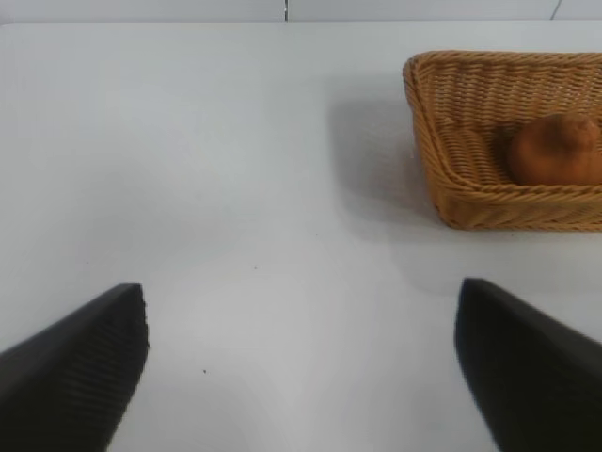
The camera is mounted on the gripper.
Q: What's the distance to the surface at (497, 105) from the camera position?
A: 517 millimeters
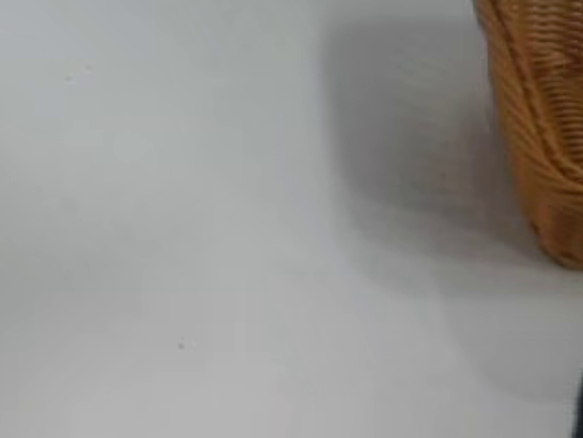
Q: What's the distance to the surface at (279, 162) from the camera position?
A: 486 millimeters
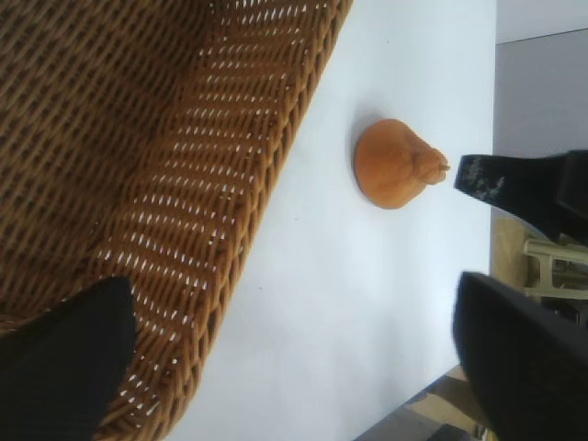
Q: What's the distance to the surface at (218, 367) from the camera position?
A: 350 millimeters
